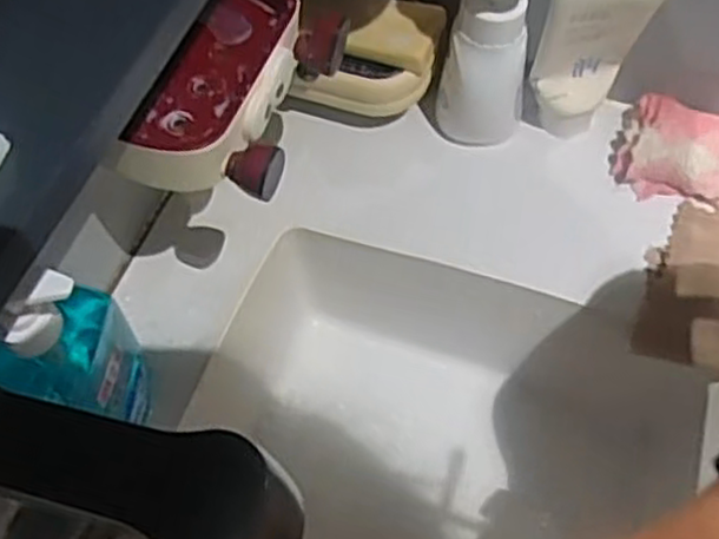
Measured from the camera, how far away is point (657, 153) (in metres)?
0.637

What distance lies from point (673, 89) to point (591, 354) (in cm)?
21.4

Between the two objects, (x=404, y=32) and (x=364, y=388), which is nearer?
(x=404, y=32)

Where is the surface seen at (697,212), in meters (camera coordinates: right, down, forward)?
(0.252, -0.043, 0.639)

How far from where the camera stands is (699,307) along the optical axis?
1.944 ft

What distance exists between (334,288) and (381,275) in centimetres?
4.6

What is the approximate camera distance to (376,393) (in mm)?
681

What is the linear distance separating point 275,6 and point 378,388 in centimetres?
31.0

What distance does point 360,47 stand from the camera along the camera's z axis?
2.058ft

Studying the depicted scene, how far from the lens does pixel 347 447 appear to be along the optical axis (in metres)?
0.662

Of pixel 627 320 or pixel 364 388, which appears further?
pixel 364 388

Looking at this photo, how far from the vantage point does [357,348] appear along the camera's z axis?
0.694 metres

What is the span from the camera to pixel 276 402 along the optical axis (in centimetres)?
66.8

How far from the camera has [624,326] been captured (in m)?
0.608

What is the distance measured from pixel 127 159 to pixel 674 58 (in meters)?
0.410

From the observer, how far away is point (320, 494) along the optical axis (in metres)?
0.645

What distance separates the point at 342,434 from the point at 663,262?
0.266m

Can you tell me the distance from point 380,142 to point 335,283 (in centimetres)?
11.6

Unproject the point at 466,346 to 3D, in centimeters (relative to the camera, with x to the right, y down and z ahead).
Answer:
(8.3, 5.7, 67.8)

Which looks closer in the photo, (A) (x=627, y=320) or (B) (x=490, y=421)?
(A) (x=627, y=320)

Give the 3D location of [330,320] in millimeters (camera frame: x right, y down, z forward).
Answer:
(-23, 38, 697)
